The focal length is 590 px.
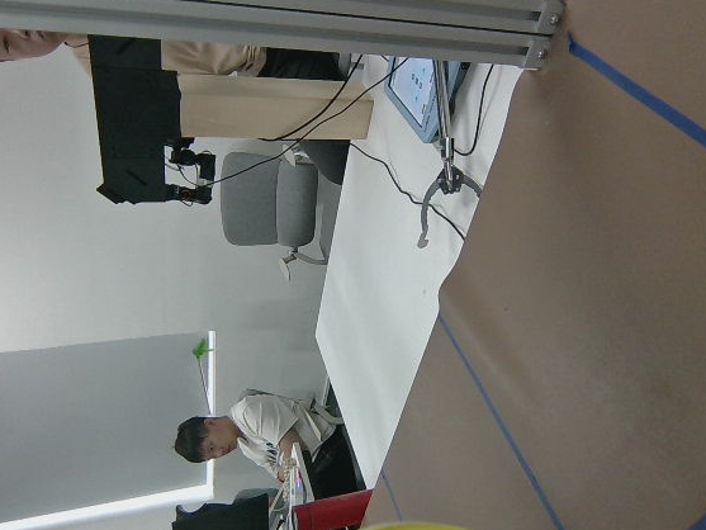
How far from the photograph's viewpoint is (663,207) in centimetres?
45.0

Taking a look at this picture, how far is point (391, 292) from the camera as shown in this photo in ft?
4.04

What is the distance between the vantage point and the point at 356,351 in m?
1.47

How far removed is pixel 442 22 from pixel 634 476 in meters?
0.42

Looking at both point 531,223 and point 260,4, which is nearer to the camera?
point 260,4

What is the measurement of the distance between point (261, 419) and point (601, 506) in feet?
7.13

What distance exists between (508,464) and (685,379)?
0.28 m

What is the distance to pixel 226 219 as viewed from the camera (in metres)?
2.67

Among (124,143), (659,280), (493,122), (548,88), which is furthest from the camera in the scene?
(124,143)

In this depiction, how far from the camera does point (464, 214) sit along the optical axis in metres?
0.93

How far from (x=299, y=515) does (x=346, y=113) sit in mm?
845

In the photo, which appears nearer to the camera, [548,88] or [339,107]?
[548,88]

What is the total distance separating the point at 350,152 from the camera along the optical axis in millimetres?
1402

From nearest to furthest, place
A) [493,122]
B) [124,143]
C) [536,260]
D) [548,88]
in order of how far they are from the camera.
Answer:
[548,88]
[536,260]
[493,122]
[124,143]

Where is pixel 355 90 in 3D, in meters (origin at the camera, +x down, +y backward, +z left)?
(-0.371, -1.254, -0.006)

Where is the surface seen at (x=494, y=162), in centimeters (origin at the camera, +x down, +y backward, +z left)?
(-11.6, -66.1, -16.1)

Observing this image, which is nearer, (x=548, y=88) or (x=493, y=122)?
(x=548, y=88)

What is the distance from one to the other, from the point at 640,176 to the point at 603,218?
52 mm

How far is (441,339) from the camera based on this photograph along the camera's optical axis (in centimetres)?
81.1

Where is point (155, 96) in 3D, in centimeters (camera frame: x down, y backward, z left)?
(-31.8, -112.7, 37.4)

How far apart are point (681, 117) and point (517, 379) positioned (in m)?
0.33

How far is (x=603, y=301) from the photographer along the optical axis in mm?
516

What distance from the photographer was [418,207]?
1.08 m
